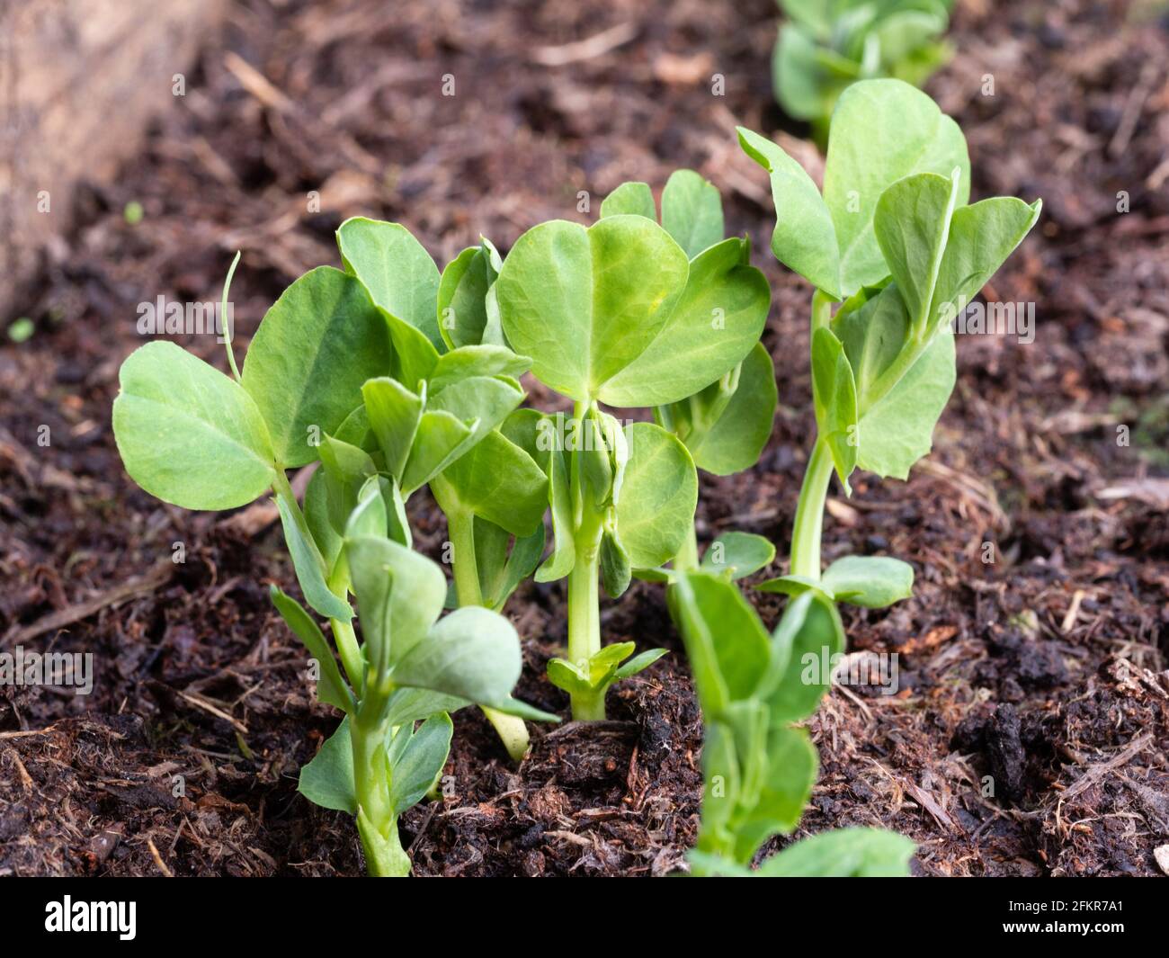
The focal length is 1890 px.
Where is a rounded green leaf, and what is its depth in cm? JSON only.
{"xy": [878, 162], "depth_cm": 26.4}
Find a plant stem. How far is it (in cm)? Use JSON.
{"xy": [584, 586], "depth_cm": 26.2}
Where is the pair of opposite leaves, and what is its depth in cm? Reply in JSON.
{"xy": [887, 265], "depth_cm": 25.9}
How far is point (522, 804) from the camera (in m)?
0.259
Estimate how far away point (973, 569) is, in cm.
31.0
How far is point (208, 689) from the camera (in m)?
0.287
